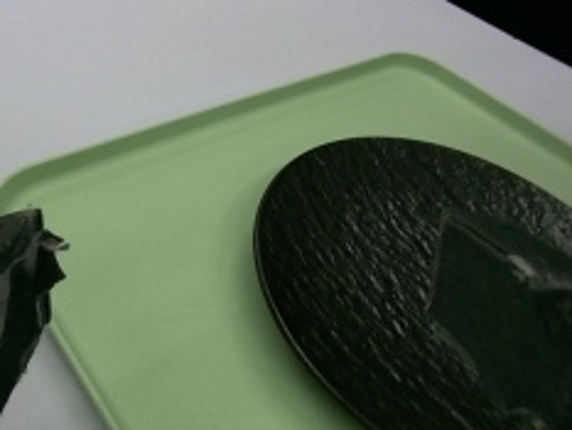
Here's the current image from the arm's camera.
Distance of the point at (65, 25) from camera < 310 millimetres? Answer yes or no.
no
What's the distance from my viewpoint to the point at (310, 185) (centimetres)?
30.4 centimetres
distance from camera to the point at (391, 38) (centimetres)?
51.7 centimetres
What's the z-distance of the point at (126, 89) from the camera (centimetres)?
35.9 centimetres
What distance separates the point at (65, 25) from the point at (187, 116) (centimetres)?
15.3 centimetres
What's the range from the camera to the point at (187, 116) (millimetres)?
334 millimetres
